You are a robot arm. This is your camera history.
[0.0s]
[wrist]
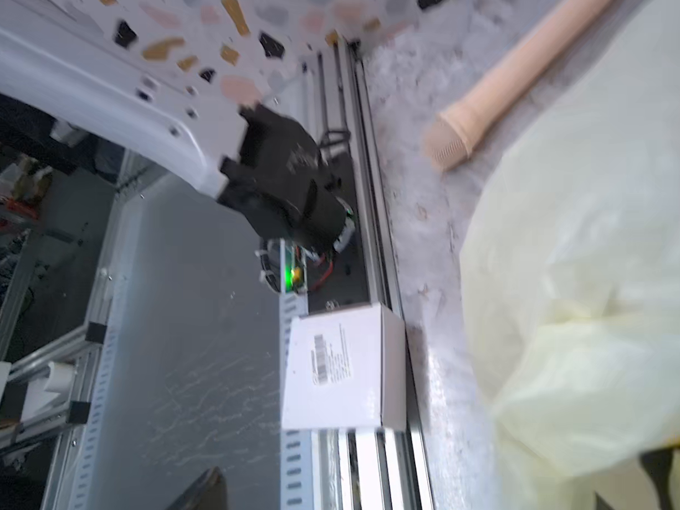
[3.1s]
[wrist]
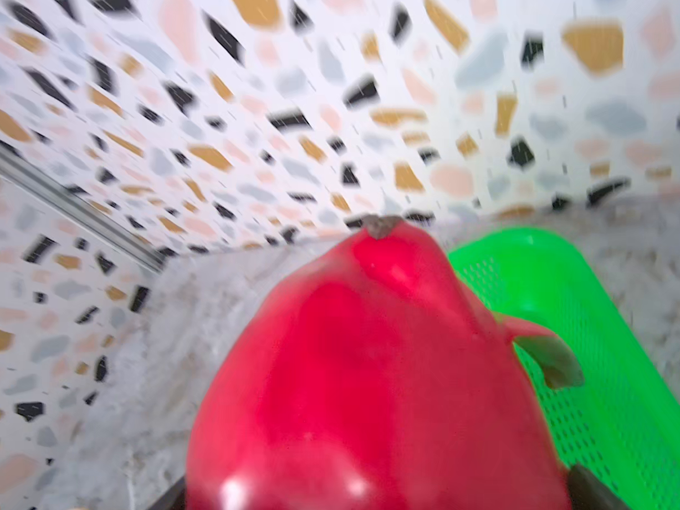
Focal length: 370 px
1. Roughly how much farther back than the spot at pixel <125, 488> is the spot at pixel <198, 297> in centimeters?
Around 16.6 cm, I think.
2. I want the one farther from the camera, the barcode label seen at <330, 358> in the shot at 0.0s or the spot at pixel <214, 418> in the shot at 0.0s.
The spot at pixel <214, 418> in the shot at 0.0s, by depth.
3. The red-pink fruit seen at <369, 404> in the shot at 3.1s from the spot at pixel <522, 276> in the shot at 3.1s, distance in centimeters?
It comes to 36.4 cm.
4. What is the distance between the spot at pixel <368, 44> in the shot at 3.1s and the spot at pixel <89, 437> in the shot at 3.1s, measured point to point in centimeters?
Around 72.4 cm, point to point.
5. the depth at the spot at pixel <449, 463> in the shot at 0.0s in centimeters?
About 27.1 cm.
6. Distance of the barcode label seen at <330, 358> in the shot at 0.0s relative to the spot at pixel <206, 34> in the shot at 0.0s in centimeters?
Around 49.4 cm, point to point.
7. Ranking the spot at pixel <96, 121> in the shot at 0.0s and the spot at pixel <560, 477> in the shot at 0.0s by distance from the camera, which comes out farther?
The spot at pixel <96, 121> in the shot at 0.0s is more distant.
